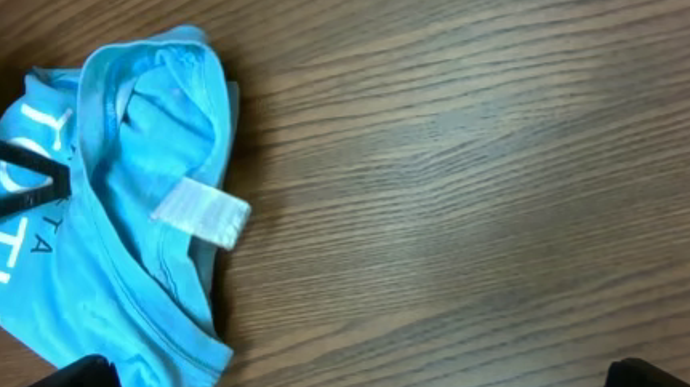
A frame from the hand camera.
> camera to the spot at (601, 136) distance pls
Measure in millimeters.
285 millimeters.
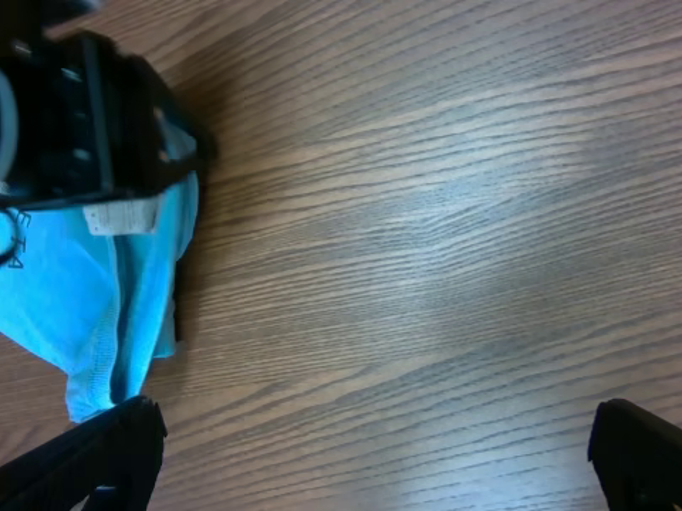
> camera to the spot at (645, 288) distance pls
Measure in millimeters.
269 millimeters.
